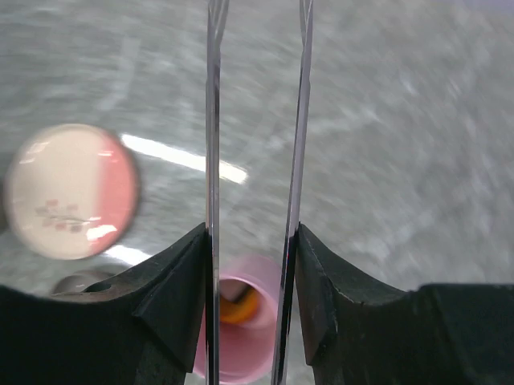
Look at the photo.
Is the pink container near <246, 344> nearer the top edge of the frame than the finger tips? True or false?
False.
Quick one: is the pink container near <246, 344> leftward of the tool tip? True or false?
True.
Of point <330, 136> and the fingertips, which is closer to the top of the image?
Point <330, 136> is nearer the top of the image than the fingertips.
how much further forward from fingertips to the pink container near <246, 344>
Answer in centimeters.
About 1.2 centimeters, forward only.
